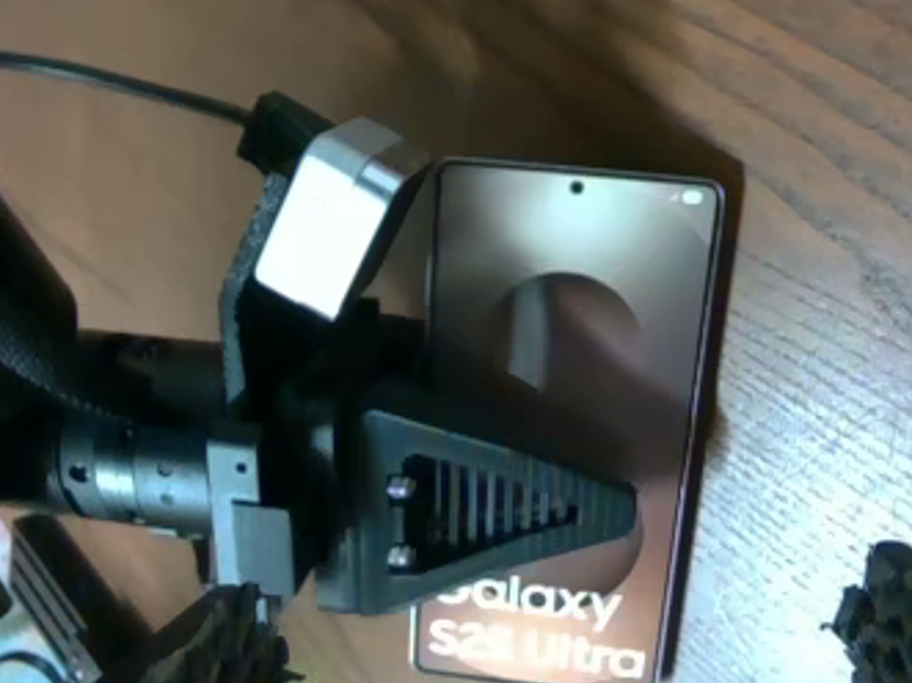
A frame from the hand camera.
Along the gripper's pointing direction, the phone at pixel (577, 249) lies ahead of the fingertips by 15.6 cm.
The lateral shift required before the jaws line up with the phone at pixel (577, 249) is 1.2 cm to the right.
